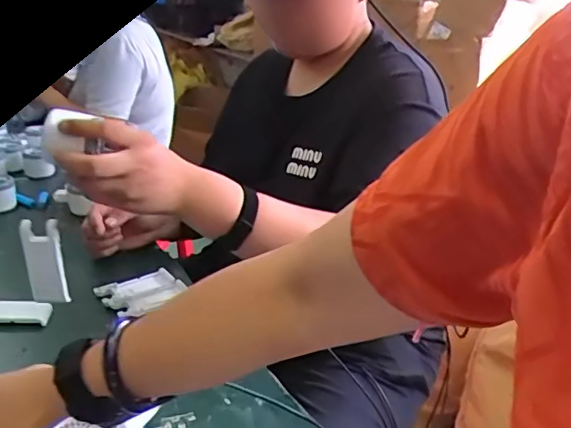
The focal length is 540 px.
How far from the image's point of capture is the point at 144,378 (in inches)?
15.12

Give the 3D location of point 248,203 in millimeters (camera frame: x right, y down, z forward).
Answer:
(-44, -12, 649)

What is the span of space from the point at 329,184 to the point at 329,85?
0.174 metres

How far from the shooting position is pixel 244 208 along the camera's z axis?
25.40 inches

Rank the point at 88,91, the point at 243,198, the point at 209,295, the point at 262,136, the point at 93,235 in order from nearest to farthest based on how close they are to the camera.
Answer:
the point at 209,295 → the point at 243,198 → the point at 93,235 → the point at 262,136 → the point at 88,91

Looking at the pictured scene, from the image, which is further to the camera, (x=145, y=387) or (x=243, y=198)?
(x=243, y=198)

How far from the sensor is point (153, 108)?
1.419 meters

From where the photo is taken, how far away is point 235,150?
1.013 m

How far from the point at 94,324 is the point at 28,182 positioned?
406 mm

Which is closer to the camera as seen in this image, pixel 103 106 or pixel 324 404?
pixel 324 404

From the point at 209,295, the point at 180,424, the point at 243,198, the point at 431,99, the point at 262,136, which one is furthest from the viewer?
the point at 262,136

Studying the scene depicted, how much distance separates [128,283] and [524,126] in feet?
2.066

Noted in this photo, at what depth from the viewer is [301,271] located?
34.1cm

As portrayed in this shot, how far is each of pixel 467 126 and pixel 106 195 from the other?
16.44 inches

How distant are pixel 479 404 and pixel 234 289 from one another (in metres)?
0.804

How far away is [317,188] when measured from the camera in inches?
35.13

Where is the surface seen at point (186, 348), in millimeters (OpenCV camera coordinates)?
(-68, 93, 376)

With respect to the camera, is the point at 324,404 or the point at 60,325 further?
the point at 324,404

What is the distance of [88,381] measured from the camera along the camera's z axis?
385 mm

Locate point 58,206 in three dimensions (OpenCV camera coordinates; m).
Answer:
(-0.393, -0.012, 0.945)

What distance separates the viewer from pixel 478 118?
0.232 m

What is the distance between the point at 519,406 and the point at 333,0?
859 mm

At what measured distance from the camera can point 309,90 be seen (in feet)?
3.024
